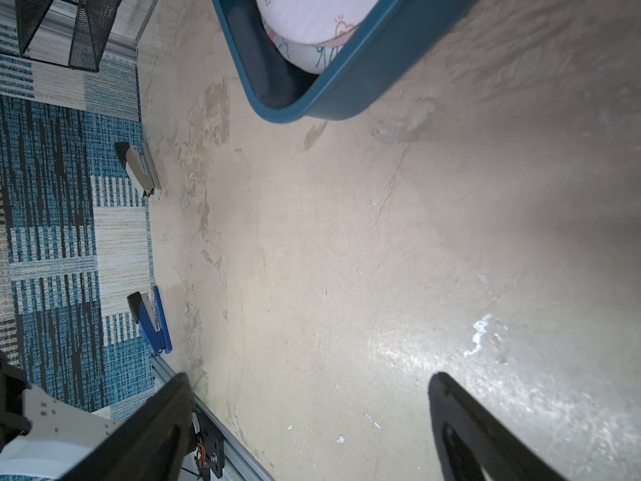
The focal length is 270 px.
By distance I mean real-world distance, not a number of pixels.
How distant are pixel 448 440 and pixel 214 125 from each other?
1.328 ft

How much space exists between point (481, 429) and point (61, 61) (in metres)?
0.923

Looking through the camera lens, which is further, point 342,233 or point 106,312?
point 106,312

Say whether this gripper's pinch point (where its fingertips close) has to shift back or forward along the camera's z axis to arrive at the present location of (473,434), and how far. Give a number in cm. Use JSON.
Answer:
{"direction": "back", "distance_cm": 2.3}

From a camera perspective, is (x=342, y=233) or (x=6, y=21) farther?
(x=6, y=21)

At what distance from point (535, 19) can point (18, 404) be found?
50.4 cm

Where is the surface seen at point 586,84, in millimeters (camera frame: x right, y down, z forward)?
(122, -67, 128)

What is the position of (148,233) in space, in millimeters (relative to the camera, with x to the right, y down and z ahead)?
(-474, -17, 723)

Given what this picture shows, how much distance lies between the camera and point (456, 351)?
0.177 metres

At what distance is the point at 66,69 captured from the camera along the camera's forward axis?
0.595m

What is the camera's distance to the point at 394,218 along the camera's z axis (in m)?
0.199

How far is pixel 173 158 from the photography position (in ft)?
1.650

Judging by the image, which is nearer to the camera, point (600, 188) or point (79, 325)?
point (600, 188)

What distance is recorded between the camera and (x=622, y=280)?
0.126 metres

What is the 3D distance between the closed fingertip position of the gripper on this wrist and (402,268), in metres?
0.124

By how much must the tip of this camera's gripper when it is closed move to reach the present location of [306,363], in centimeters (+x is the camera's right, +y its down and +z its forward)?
(-1.2, 6.8, 18.4)

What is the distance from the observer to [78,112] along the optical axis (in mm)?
612

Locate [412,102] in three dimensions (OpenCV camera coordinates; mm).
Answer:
(61, -86, 183)

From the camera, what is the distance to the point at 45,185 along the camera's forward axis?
576 millimetres

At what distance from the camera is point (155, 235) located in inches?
24.55

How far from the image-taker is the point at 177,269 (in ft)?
1.752

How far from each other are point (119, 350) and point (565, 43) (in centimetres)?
91.7

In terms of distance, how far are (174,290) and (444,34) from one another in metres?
0.585

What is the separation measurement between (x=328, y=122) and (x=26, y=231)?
0.722m

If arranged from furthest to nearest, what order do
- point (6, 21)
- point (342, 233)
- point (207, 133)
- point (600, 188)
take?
point (6, 21)
point (207, 133)
point (342, 233)
point (600, 188)

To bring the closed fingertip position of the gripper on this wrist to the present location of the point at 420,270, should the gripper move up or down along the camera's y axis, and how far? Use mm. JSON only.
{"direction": "up", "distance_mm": 31}

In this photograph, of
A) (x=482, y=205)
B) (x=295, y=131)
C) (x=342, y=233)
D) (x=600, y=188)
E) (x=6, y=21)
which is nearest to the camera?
(x=600, y=188)
